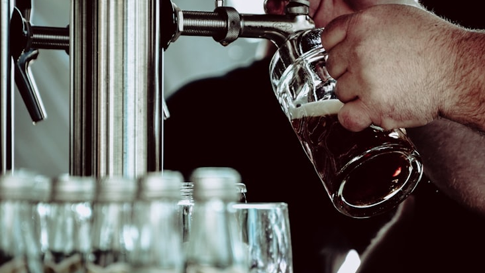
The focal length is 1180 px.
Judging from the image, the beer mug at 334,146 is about 0.24 m long.
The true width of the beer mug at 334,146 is 0.12 m.
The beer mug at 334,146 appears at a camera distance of 1.41 m.
